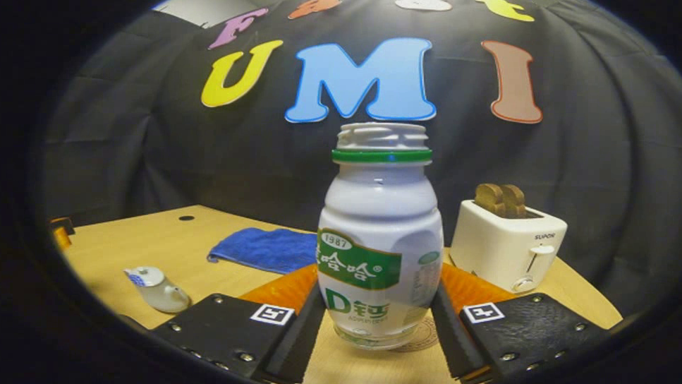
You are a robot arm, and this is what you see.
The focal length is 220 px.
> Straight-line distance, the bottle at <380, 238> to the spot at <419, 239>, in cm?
That's roughly 1.6 cm.
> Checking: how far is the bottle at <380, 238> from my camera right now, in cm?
I'd say 7.8 cm.
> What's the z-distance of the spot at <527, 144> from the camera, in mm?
Approximately 318 mm.
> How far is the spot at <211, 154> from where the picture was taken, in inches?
23.9 in.
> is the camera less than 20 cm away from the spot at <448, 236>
No
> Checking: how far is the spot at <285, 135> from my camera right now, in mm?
493 mm or so.
